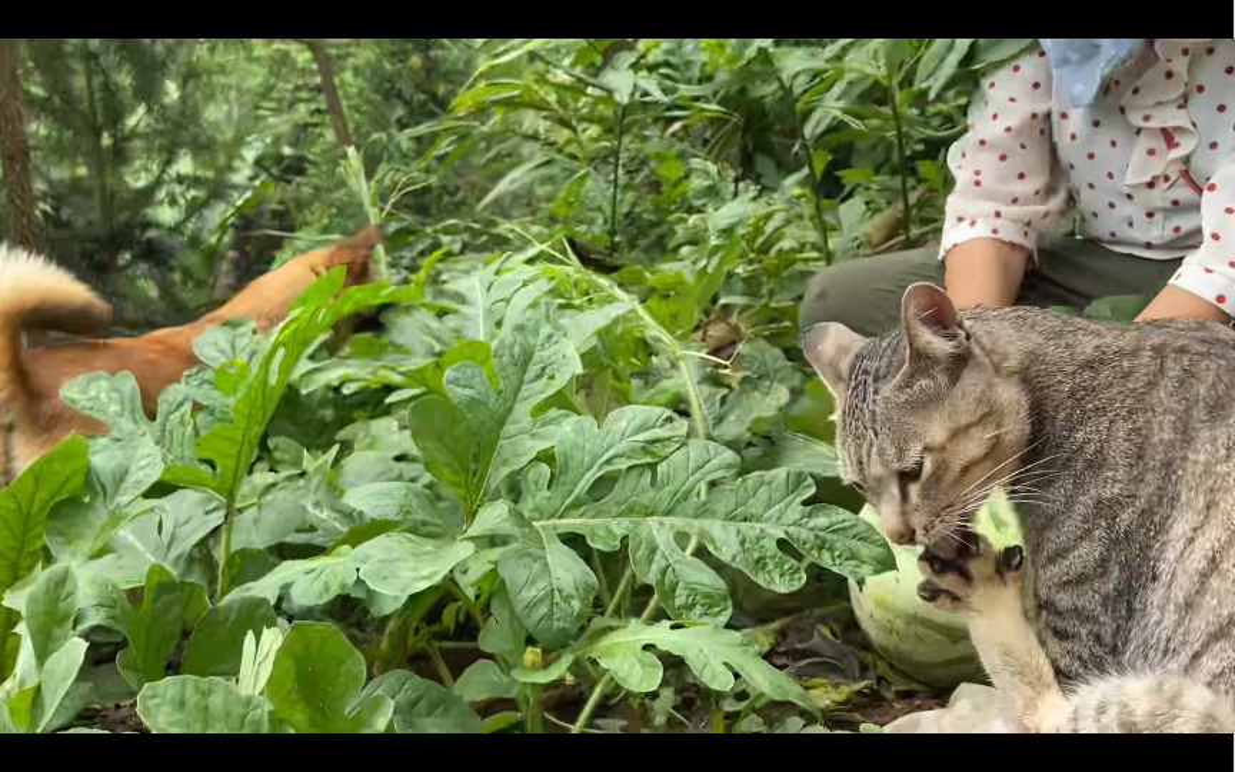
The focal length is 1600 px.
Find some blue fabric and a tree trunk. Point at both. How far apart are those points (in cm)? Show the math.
Blue fabric: at (1088, 63), depth: about 238.8 cm
Tree trunk: at (330, 92), depth: about 360.4 cm
Offset in the image plane: about 135.8 cm
Depth offset = 360.4 - 238.8 = 121.6 cm
Straight-line distance = sqrt(offset in the image plane^2 + depth offset^2) = sqrt(135.8^2 + 121.6^2) = 182.3 cm
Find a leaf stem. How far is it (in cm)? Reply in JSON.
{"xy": [811, 173], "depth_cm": 326.6}
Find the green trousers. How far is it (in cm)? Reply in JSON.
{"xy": [1042, 286], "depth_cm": 249.2}
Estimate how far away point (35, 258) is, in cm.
287.8
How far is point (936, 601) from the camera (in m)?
2.198
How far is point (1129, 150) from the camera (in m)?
2.425
